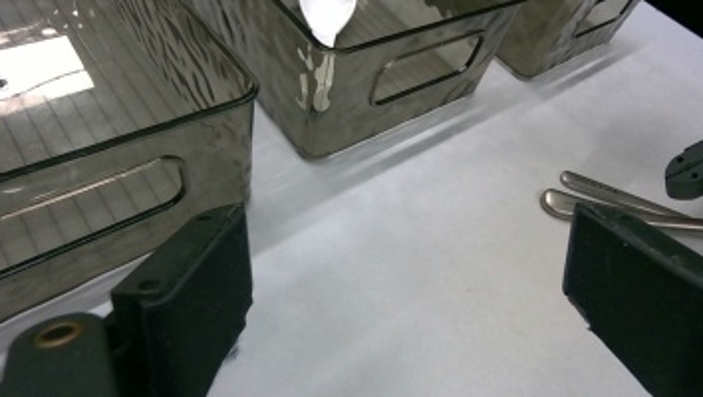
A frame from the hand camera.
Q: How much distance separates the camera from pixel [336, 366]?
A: 7.3 in
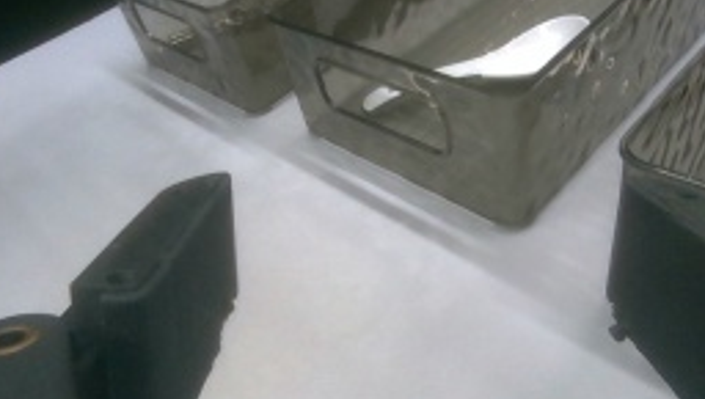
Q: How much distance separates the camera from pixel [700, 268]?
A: 2.9 in
